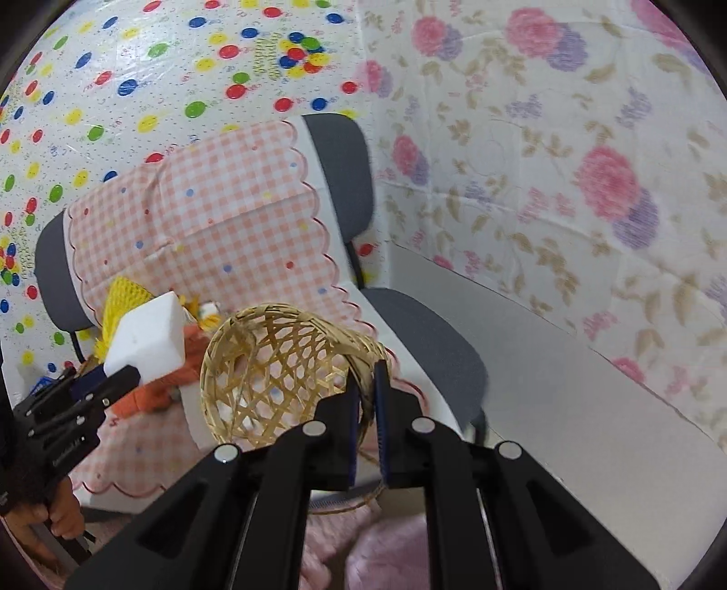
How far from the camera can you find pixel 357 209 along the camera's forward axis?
1.629 ft

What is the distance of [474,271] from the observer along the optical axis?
585 millimetres

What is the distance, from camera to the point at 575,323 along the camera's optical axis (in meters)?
0.39

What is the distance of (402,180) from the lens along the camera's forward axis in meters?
0.69

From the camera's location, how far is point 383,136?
26.47 inches

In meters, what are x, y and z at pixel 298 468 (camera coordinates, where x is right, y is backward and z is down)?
(-0.016, -0.061, 0.041)

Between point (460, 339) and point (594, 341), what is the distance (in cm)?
26.9

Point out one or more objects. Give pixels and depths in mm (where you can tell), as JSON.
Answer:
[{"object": "orange checked cloth", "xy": [204, 222], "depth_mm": 421}, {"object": "small woven bamboo basket", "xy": [277, 376]}, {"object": "grey chair", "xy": [422, 336], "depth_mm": 367}]

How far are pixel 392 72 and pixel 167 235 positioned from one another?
0.64 meters

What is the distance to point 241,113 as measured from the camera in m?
0.51

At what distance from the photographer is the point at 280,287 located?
518mm

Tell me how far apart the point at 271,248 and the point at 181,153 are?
0.27 m

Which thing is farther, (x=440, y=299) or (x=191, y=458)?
(x=440, y=299)

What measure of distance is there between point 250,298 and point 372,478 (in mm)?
405

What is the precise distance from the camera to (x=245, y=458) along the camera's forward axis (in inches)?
2.62

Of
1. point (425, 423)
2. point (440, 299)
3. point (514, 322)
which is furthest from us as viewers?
point (440, 299)

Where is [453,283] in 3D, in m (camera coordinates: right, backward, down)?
(0.223, -0.662, -0.055)

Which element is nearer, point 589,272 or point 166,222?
point 589,272
